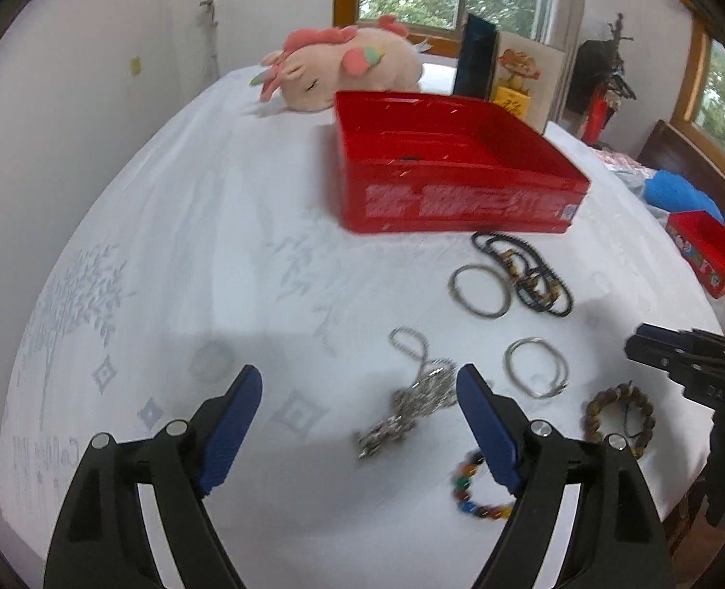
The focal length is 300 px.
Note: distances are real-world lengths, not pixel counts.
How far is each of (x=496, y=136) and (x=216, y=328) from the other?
0.44 m

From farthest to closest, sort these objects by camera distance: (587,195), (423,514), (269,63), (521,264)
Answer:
(269,63) → (587,195) → (521,264) → (423,514)

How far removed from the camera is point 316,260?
0.734 feet

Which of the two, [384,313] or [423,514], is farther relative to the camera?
[384,313]

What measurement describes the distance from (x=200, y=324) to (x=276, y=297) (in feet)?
0.20

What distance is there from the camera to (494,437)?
0.07 metres

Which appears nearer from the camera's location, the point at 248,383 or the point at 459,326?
the point at 248,383

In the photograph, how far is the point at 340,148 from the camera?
233mm

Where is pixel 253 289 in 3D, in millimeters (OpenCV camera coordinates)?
(-80, -3, 206)

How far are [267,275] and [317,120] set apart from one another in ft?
1.07

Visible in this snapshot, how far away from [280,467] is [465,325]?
146mm

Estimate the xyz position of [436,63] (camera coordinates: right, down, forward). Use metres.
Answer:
(0.486, -1.510, 1.451)

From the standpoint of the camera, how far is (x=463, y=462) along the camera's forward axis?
0.450ft

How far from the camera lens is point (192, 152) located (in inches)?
14.13

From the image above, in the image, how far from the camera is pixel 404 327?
19.0cm

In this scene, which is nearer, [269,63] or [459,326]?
[459,326]

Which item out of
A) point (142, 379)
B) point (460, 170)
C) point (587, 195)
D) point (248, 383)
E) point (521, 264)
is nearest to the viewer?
point (248, 383)

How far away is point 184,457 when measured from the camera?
0.195 ft

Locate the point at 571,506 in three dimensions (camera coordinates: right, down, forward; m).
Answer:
(0.129, 0.130, 0.111)

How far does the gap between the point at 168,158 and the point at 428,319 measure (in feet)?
1.47

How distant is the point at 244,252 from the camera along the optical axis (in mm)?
229

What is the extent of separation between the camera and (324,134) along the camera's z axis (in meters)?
0.37

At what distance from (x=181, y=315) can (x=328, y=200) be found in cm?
16.8
